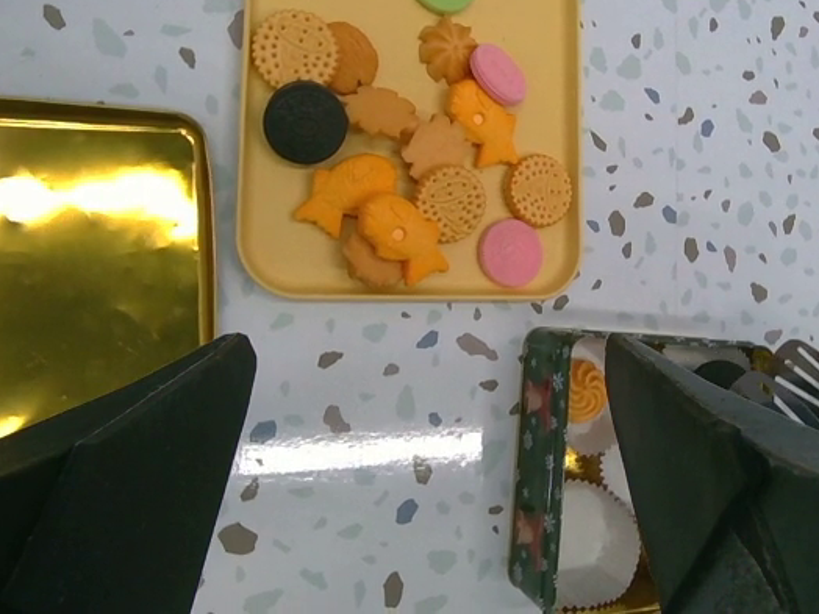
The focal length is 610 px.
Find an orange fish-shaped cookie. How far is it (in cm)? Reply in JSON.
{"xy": [341, 188], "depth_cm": 34.7}
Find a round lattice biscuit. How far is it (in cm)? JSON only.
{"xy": [296, 47], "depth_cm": 34.1}
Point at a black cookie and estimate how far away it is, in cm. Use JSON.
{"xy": [305, 122], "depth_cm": 33.6}
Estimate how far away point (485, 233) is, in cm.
39.3
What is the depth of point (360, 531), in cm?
35.6
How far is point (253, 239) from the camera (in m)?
0.340
